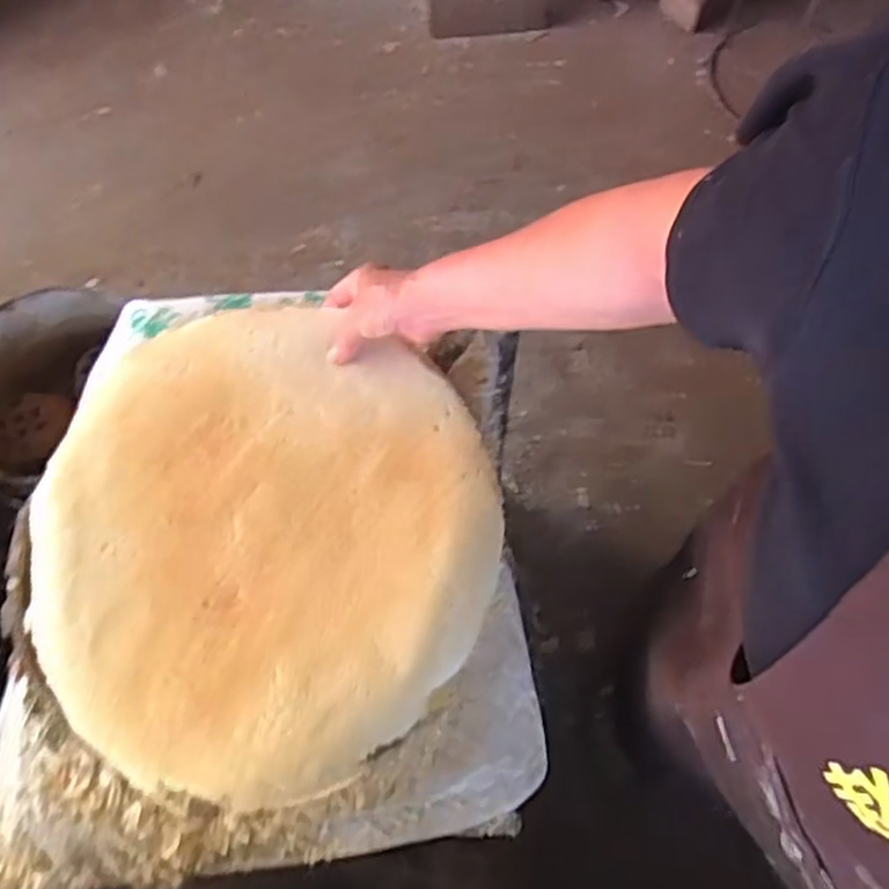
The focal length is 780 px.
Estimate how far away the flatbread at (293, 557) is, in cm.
60.8
